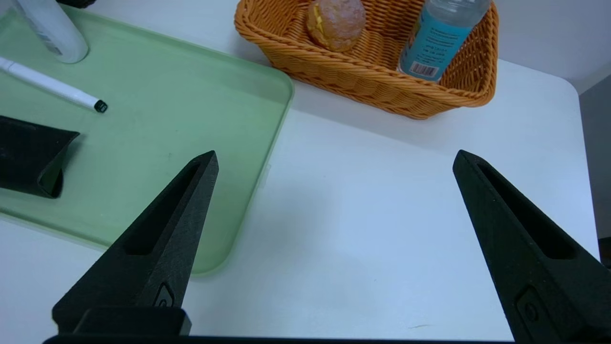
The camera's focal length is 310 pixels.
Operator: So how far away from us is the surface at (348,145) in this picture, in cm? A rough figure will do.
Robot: about 38 cm
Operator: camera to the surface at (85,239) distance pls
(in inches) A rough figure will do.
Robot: about 12 in
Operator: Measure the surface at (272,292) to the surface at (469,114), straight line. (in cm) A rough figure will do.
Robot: about 35 cm
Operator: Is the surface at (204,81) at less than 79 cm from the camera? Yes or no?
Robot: yes
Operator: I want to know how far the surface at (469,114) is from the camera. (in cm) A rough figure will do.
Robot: about 42 cm
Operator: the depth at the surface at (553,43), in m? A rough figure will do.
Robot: about 0.44 m
